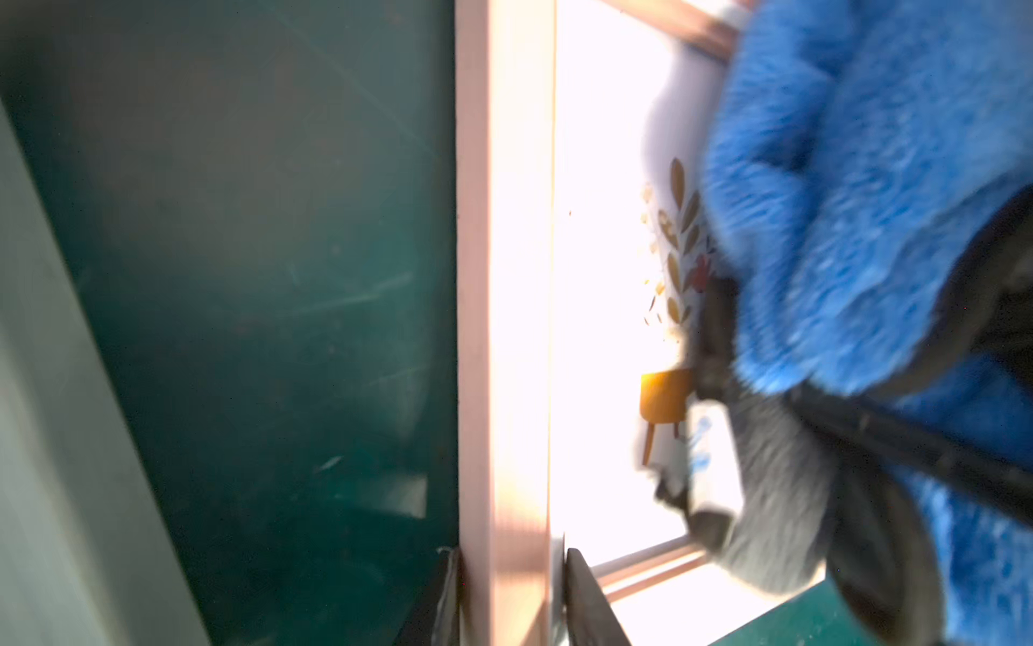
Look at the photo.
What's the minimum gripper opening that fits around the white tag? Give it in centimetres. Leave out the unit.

1.2

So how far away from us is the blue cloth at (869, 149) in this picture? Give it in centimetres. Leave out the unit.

6.6

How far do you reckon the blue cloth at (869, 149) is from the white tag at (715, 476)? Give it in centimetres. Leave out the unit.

7.2

